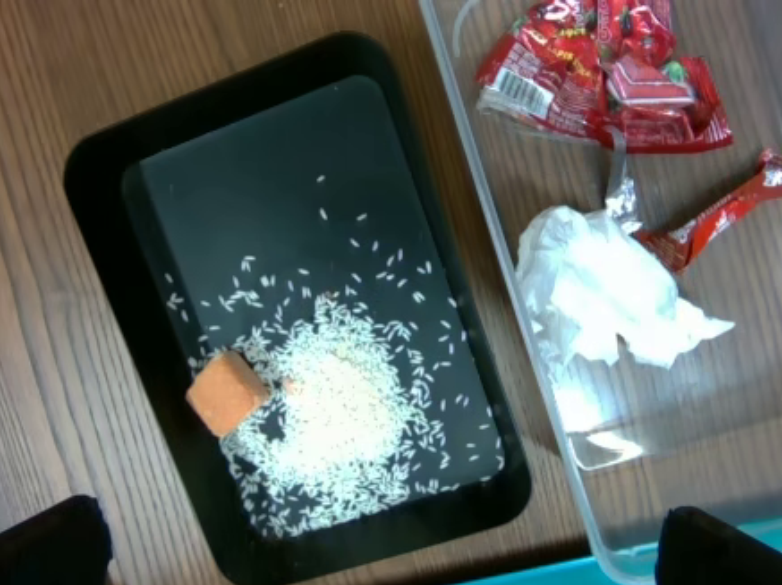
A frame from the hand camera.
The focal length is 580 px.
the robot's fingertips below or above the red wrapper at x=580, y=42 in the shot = Below.
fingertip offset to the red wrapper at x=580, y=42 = 3.9 in to the right; 2.8 in up; 10.1 in forward.
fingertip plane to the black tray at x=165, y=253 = 10.1 in.
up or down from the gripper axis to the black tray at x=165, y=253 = Down.
